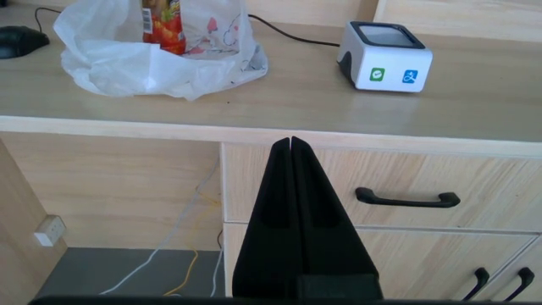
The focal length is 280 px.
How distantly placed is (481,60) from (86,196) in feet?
3.865

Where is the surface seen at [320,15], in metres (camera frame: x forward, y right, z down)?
(0.649, 0.130, -0.345)

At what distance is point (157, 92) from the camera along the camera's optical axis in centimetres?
26.9

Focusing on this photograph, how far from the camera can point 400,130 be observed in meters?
0.303

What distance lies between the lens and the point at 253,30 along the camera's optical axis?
1.751ft

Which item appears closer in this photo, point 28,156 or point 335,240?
point 335,240

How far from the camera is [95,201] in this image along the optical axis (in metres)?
0.993

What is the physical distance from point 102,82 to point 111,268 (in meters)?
1.084

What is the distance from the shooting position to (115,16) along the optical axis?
15.69 inches

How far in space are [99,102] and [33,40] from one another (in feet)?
0.715

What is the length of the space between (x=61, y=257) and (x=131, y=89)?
3.908 ft

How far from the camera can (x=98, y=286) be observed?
1.049 m

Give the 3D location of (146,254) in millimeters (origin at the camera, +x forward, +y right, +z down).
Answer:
(1134, -488, 385)

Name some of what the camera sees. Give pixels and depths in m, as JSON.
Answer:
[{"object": "drawers", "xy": [406, 201], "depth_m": 0.347}]

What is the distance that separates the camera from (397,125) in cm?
30.8

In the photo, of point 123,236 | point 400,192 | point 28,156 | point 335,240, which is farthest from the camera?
point 123,236

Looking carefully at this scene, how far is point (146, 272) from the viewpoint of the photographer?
1.087 m

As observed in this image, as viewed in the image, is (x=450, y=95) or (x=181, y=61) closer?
(x=181, y=61)
